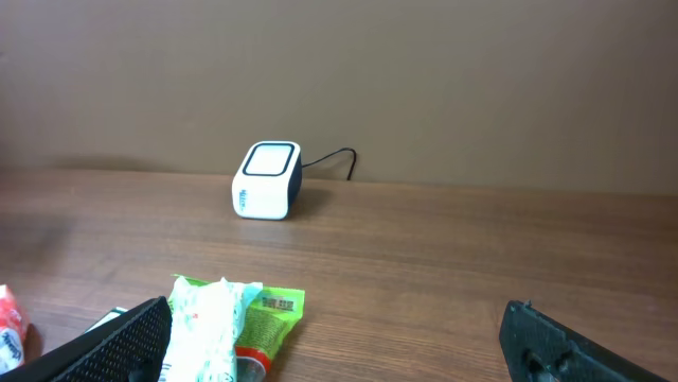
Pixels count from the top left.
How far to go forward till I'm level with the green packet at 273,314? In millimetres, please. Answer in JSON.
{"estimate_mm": 169}
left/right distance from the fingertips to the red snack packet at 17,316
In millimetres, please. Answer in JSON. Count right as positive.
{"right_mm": -297}
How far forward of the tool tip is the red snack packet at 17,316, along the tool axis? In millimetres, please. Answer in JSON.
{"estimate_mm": 165}
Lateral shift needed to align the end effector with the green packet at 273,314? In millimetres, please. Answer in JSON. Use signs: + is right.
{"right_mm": -58}
